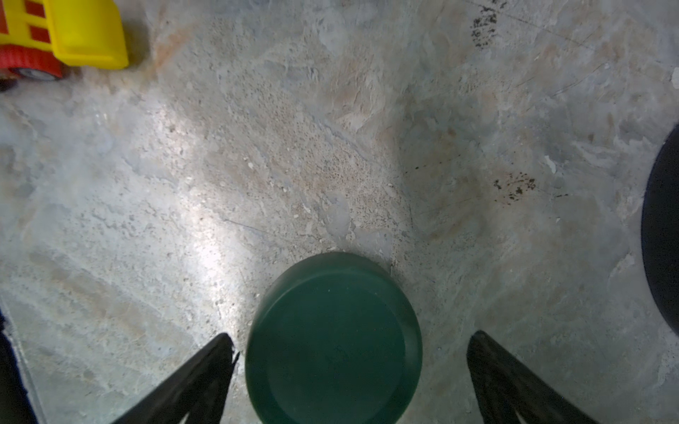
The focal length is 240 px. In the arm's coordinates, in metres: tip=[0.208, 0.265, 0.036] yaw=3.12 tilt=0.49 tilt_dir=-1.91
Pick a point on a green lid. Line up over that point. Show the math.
Green lid: pixel (333, 358)
Where the gripper would land: (344, 334)
Error right in the picture ≈ -0.004 m
Error up in the picture ≈ -0.010 m
Picture right, in the arm's axes = (cos(yaw), sin(yaw)) = (cos(3.12), sin(3.12)) = (-1.000, 0.022)
Picture up, in the arm's axes = (-sin(yaw), cos(yaw)) = (-0.022, -1.000)
Move = error right · picture right + error up · picture up = -0.004 · (-1.000, 0.022) + (-0.010) · (-0.022, -1.000) = (0.004, 0.010) m
Target = tip + move = (0.208, 0.265) + (0.004, 0.010) = (0.212, 0.275) m
Distance to move = √(0.004² + 0.010²) = 0.011 m
Lined up to begin with (within 0.02 m)? 0.011 < 0.02, so yes
